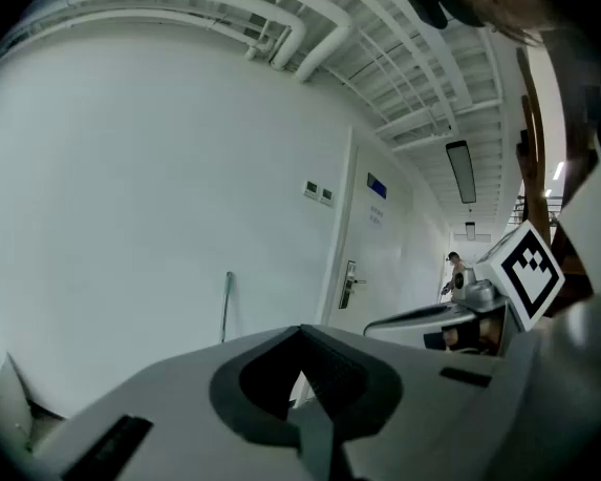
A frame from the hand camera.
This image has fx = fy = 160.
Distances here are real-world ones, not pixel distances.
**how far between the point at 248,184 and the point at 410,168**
Around 212.7 cm.

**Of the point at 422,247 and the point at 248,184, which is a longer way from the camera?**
The point at 422,247.

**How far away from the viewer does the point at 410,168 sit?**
Around 176.2 cm.

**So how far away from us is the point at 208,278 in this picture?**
Around 61.1 cm.

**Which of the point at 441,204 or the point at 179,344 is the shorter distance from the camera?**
The point at 179,344.

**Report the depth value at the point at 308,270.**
Around 88.9 cm.

